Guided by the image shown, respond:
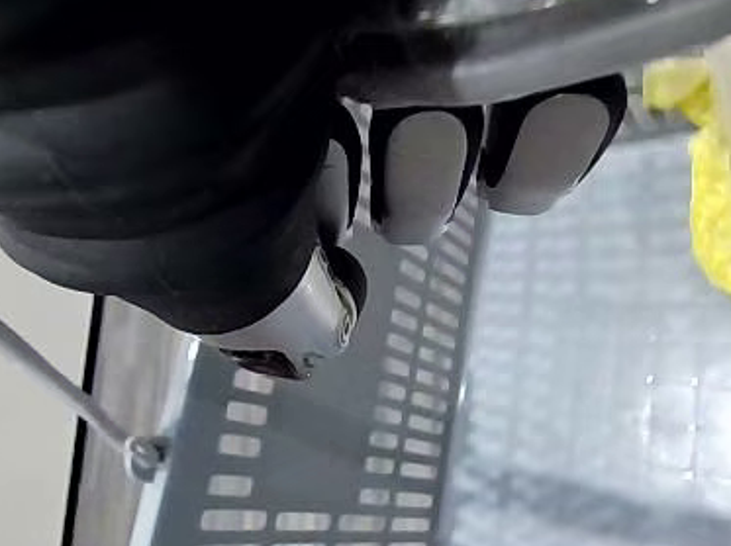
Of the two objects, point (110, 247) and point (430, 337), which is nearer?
point (110, 247)

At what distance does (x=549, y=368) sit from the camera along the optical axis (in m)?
0.315

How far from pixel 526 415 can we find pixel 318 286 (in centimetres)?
24.8

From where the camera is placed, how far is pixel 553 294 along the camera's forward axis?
1.064 ft

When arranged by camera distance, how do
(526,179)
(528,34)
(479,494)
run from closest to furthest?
(528,34)
(526,179)
(479,494)

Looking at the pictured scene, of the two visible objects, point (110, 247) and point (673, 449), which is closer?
point (110, 247)

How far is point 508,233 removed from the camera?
343mm

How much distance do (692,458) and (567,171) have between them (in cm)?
21.6

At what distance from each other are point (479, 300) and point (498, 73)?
0.939 feet

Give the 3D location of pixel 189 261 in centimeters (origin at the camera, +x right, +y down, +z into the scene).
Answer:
(-2.2, -0.2, 7.2)

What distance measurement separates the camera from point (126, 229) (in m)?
0.065

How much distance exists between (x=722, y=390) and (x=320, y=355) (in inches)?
8.84

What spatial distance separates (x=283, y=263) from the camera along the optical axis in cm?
8.2

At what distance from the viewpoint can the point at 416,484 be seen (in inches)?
12.48

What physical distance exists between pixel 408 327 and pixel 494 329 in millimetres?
59

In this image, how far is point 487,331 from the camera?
34.2cm

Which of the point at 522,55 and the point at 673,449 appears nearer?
the point at 522,55

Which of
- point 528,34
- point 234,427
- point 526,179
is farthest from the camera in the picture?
point 234,427

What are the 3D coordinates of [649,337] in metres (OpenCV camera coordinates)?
(0.132, 0.031, 0.289)

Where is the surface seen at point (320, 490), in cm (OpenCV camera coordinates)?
(-2.1, 10.1, 27.0)

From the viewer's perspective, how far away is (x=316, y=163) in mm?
75

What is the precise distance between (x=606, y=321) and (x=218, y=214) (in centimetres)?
27.4

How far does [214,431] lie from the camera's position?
226mm
